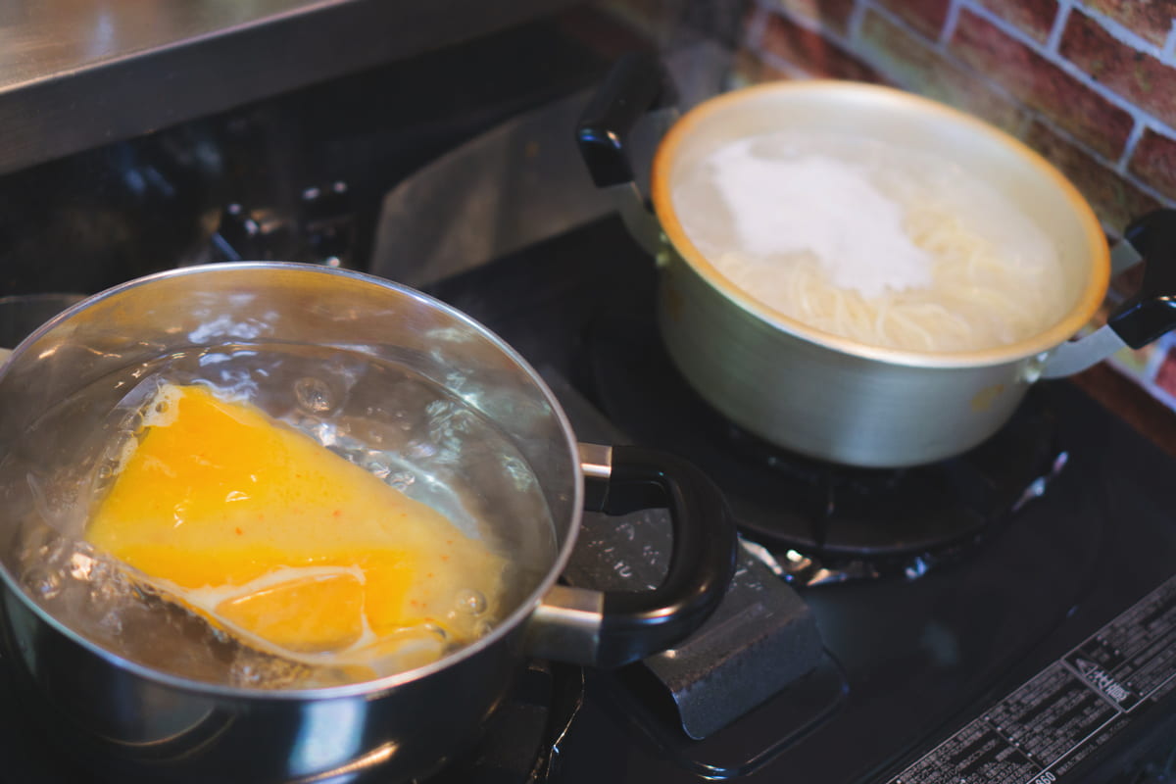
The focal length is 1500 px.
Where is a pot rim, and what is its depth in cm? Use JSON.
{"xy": [848, 343], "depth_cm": 60.9}
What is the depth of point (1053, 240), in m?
0.713
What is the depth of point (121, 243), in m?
0.709
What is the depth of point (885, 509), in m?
0.690
